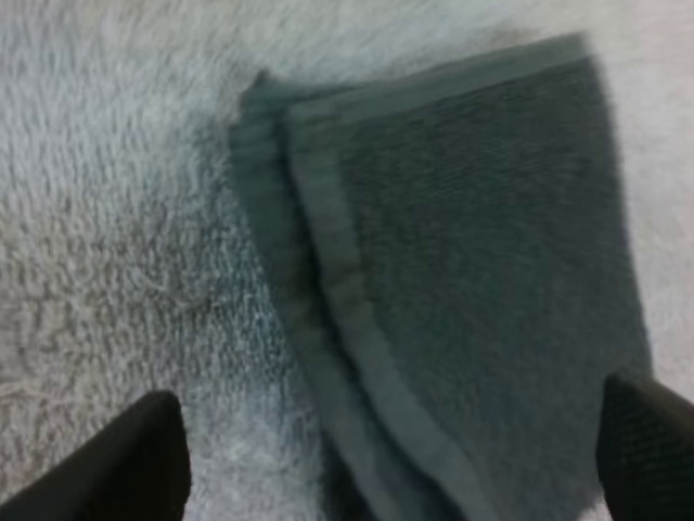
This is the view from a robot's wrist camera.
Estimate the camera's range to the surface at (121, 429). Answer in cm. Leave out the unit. 6.6
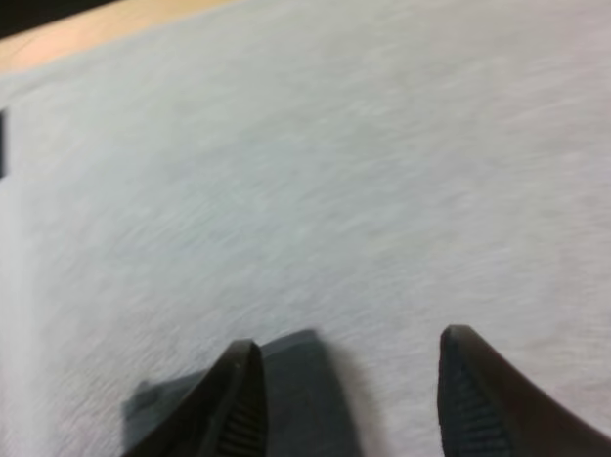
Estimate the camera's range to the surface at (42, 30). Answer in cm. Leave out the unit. 43.8
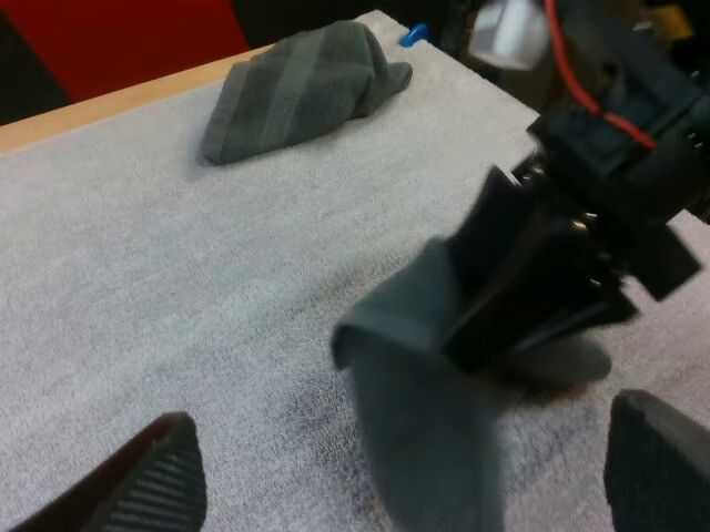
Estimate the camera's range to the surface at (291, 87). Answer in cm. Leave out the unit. 60.8
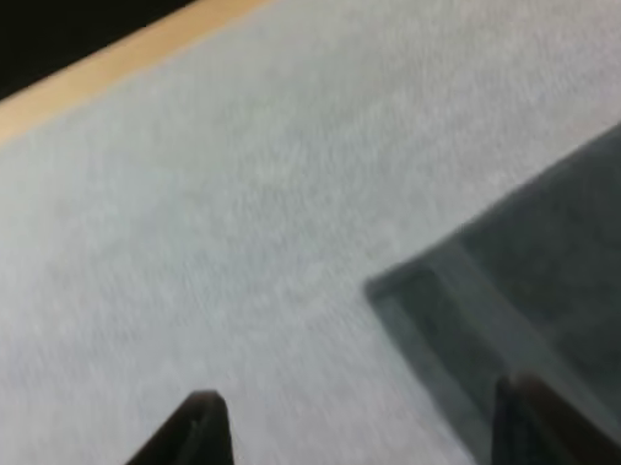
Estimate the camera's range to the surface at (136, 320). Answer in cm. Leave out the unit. 42.2
